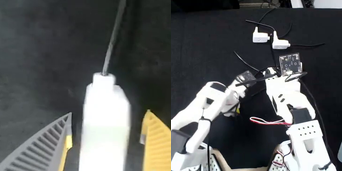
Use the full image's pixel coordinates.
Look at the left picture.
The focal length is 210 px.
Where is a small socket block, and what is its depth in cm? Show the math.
Location: (104, 136)
Opposite edges: (82, 131), (129, 135)
Apparent size = √((129 − 82)² + (135 − 131)²) = 47 px
Real size ≈ 2.5 cm
Distance from the camera = focal length × real size / apparent size = 210 × 2.5 / 47 = 11.2 cm
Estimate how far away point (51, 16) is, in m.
0.13
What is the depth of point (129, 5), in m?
0.12
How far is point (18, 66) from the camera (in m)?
0.14
